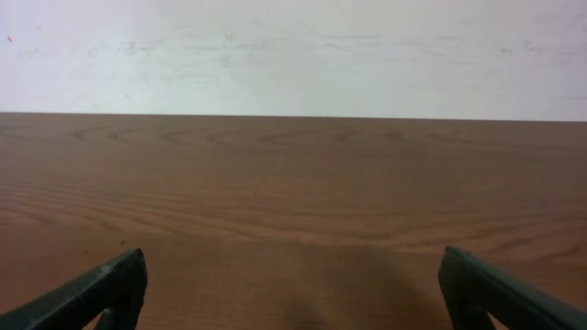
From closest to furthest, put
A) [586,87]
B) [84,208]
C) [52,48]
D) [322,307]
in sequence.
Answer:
1. [322,307]
2. [84,208]
3. [586,87]
4. [52,48]

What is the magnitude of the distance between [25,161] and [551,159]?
862 millimetres

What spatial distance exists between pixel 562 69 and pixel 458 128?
19.3cm

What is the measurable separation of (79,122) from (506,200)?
2.639 feet

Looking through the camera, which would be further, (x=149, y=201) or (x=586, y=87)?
(x=586, y=87)

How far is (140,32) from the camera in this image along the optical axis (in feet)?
1.913

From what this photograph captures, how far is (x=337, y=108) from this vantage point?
610 millimetres

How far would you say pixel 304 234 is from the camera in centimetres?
34.0

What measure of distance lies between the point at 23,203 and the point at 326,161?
436 mm

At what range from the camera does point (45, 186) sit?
0.443m

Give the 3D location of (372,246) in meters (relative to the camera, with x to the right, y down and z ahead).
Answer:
(0.089, 0.089, 0.321)

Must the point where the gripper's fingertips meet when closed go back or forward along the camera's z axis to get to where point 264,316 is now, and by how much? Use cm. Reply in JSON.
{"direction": "forward", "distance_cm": 16.3}

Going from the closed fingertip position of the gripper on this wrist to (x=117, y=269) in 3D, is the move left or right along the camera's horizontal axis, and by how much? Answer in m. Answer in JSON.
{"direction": "left", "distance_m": 0.047}

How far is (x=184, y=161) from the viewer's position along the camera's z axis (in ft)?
1.603

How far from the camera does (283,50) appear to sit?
22.22 inches

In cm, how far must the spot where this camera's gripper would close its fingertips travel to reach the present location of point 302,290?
20.2

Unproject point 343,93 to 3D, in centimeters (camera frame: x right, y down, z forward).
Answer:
(10.5, -14.0, 59.1)

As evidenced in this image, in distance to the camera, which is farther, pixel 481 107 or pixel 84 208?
pixel 481 107

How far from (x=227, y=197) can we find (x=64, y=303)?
1.130ft

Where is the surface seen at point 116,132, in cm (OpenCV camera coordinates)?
(-35.3, -6.3, 59.8)

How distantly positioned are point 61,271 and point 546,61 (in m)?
0.770

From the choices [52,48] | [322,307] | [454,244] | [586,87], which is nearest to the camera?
[322,307]

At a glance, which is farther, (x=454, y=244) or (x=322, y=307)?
(x=454, y=244)

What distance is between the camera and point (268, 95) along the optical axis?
0.616 m

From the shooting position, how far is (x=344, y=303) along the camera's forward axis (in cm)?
26.5

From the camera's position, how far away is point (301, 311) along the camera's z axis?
0.260 m

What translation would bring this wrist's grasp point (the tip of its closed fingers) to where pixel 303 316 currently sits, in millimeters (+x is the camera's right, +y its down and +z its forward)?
(11, 98, 161)
